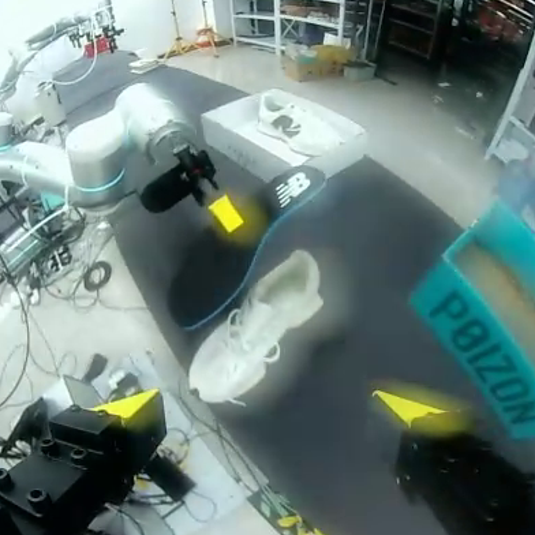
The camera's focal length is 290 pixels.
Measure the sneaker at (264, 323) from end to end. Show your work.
True span ≈ 27.7 cm
Edges: (200, 396), (317, 266)
Span in the image = sqrt((317 - 200)^2 + (396 - 266)^2) = 175 px
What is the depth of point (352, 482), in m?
0.383
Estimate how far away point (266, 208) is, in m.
0.329
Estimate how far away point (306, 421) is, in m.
0.436
